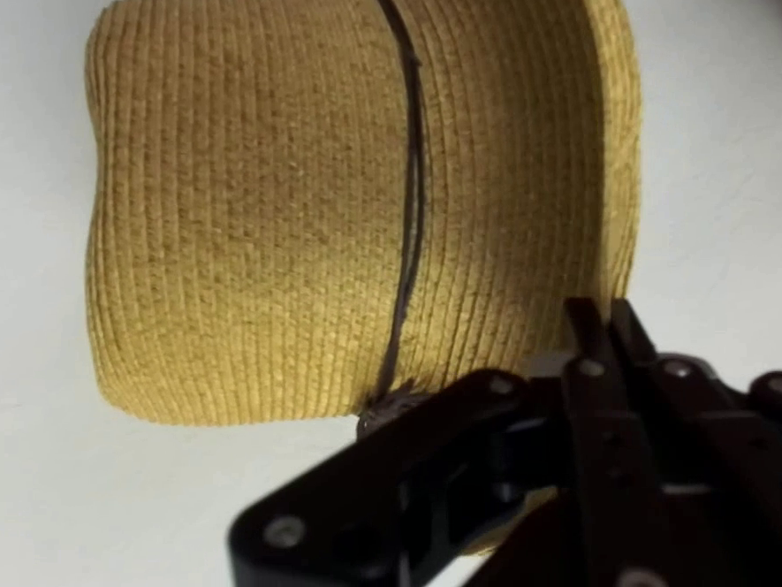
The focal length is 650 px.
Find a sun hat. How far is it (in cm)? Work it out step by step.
Pixel: (367, 117)
Edge pixels: (96, 187), (637, 187)
Span in the image = 637 - 96 = 541 px
Physical span ≈ 14.1 cm
Depth = focal length * physical span / span in the image = 650 * 14.1 / 541 = 16.9 cm
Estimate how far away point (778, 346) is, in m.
0.520
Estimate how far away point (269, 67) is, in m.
0.180
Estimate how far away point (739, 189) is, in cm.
51.4
